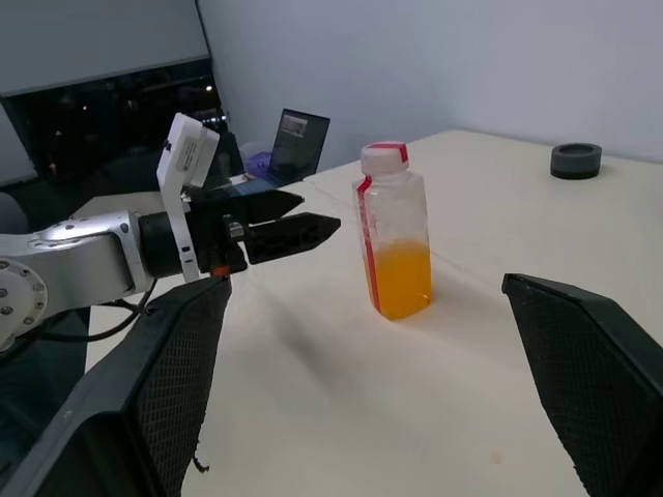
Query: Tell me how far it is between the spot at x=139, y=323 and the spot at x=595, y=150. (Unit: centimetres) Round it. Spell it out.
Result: Sixty-seven centimetres.
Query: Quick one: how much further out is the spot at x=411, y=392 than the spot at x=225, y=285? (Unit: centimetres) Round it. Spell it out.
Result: Twenty-one centimetres.
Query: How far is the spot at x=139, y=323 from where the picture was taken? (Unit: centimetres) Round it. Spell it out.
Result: Seven centimetres.
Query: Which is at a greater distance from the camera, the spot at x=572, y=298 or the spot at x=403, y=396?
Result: The spot at x=403, y=396.
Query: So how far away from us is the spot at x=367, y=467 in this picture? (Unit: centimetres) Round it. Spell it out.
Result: Twenty-six centimetres.
